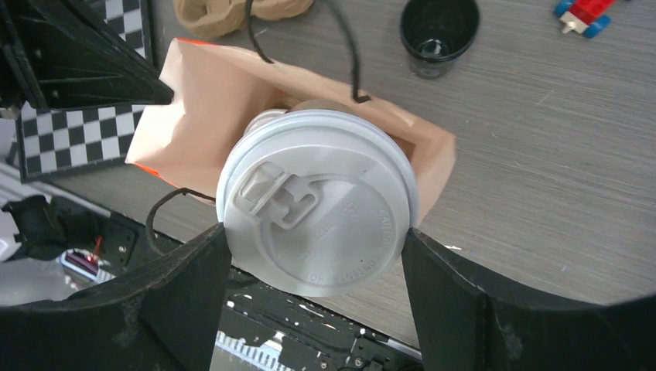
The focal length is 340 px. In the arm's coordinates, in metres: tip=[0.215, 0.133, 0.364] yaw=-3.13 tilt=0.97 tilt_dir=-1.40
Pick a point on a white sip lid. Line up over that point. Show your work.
White sip lid: pixel (317, 193)
Going straight down, the gripper lands at: (317, 230)
Offset right in the picture ≈ 0.005 m
Offset up in the picture ≈ 0.015 m
Picture right, in the arm's axes = (cos(yaw), sin(yaw)) = (cos(-3.13), sin(-3.13)) = (-1.000, -0.012)
Picture up, in the arm's axes = (-sin(yaw), cos(yaw)) = (0.012, -1.000)
Move = offset right × picture right + offset up × picture up = 0.005 × (-1.000, -0.012) + 0.015 × (0.012, -1.000) = (-0.005, -0.015) m
Target = tip + move = (0.215, 0.133) + (-0.005, -0.015) = (0.210, 0.118) m
Distance to move = √((-0.005)² + (-0.015)²) = 0.016 m
Lined up before moving (within 0.02 m)? 0.016 < 0.02, so yes
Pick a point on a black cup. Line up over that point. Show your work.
Black cup: pixel (440, 22)
Going straight down, the gripper lands at: (317, 230)
Offset right in the picture ≈ 0.092 m
Offset up in the picture ≈ 0.254 m
Picture right, in the arm's axes = (cos(yaw), sin(yaw)) = (cos(-3.13), sin(-3.13)) = (-1.000, -0.012)
Picture up, in the arm's axes = (-sin(yaw), cos(yaw)) = (0.012, -1.000)
Move = offset right × picture right + offset up × picture up = 0.092 × (-1.000, -0.012) + 0.254 × (0.012, -1.000) = (-0.089, -0.255) m
Target = tip + move = (0.215, 0.133) + (-0.089, -0.255) = (0.126, -0.122) m
Distance to move = √((-0.089)² + (-0.255)²) = 0.270 m
Lined up before moving (within 0.02 m)? 0.270 ≥ 0.02, so no
